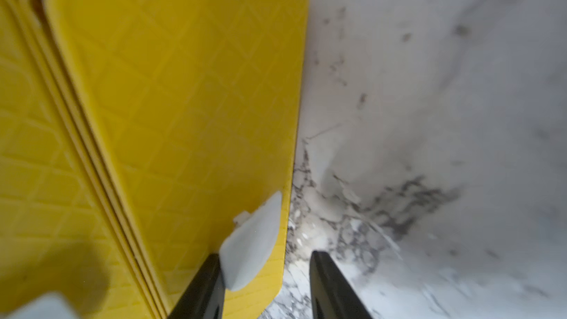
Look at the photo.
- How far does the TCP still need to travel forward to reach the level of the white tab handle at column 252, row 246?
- 0.7cm.
